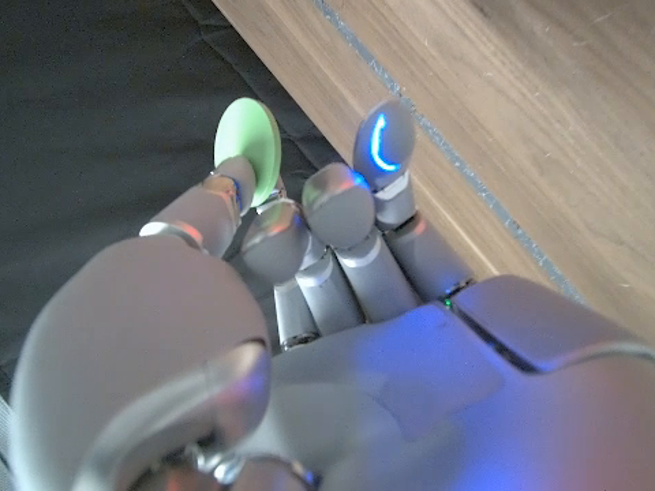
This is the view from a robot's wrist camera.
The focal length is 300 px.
The z-distance from the camera to point x=98, y=137 is 25.2 in.
The camera sees point x=455, y=220 at a depth of 18.0 in.
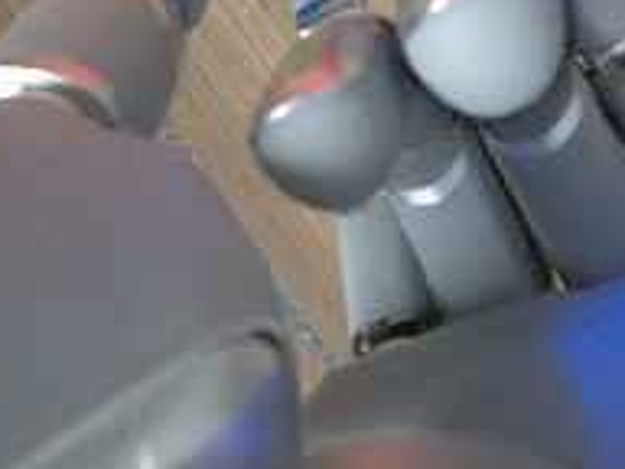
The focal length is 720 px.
The z-distance from the camera to point x=613, y=454 is 2.5 in.
The camera sees point x=613, y=4 at a depth of 3.4 in.
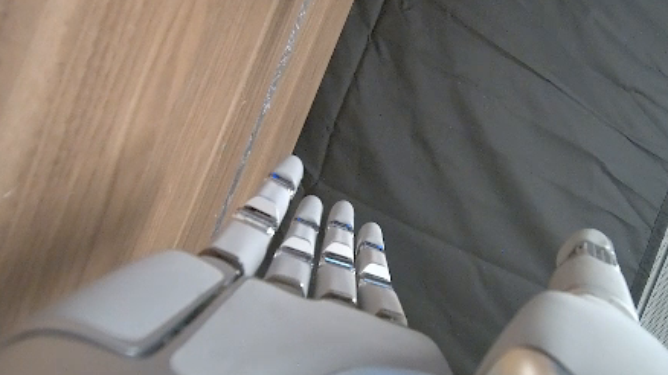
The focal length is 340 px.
The z-distance from the camera to point x=202, y=64 is 9.2 in.
The camera sees point x=5, y=205 at a depth of 5.6 in.
